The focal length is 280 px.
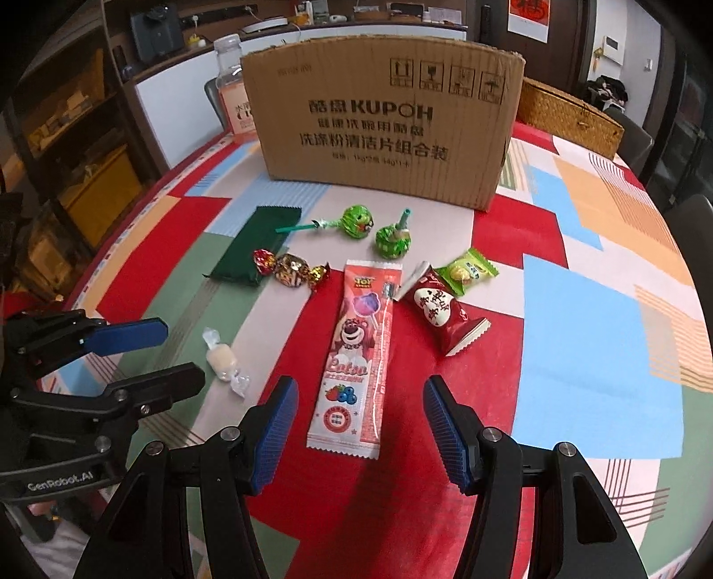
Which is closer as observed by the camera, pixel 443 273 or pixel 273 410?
pixel 273 410

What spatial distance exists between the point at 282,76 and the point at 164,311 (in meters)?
0.224

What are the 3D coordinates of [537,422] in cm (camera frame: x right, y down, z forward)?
(10.9, 7.1, 13.3)

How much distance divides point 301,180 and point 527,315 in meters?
0.252

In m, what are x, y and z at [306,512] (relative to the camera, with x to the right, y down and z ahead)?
(-0.030, 0.112, 0.117)

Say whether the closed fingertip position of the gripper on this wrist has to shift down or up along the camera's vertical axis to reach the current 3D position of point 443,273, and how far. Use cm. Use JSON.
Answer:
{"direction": "up", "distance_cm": 5.9}

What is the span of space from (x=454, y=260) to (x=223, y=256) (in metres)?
0.186

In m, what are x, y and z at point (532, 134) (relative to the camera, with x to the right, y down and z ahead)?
(0.311, -0.312, 0.352)

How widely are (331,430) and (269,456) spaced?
0.212ft

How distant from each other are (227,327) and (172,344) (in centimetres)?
5.4

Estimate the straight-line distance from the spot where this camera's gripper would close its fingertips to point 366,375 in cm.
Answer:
2.0

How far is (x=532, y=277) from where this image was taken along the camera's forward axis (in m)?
0.189

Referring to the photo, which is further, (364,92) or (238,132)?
(238,132)

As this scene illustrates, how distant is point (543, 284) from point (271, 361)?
0.693 feet

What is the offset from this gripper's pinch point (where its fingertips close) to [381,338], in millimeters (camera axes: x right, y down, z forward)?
(11, -18, 31)

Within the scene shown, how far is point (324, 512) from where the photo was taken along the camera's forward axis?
117 mm

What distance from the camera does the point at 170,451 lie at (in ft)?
0.209

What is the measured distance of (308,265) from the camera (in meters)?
0.189

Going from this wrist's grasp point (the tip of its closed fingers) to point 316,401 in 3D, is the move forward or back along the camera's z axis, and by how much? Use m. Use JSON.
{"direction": "forward", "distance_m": 0.022}

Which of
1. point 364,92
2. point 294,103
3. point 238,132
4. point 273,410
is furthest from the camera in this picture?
point 238,132

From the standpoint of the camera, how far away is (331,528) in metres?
0.111

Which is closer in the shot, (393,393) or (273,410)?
(273,410)

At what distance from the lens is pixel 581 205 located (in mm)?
243

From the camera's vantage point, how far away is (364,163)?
0.739ft

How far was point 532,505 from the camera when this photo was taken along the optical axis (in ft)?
0.344

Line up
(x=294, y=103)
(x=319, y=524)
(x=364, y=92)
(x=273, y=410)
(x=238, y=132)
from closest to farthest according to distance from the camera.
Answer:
1. (x=273, y=410)
2. (x=319, y=524)
3. (x=364, y=92)
4. (x=294, y=103)
5. (x=238, y=132)

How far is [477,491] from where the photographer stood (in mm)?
63
